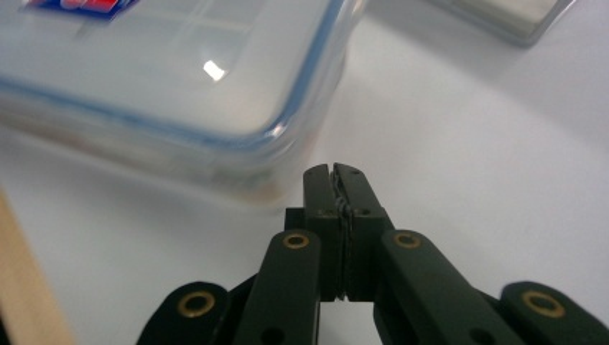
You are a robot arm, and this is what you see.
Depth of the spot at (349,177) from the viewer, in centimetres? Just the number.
10.1
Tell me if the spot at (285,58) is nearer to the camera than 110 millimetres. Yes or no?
No
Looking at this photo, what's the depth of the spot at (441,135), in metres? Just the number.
0.166
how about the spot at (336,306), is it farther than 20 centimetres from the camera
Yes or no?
No
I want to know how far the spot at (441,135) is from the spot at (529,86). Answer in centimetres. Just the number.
6.2
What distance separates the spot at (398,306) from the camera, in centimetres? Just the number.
6.3
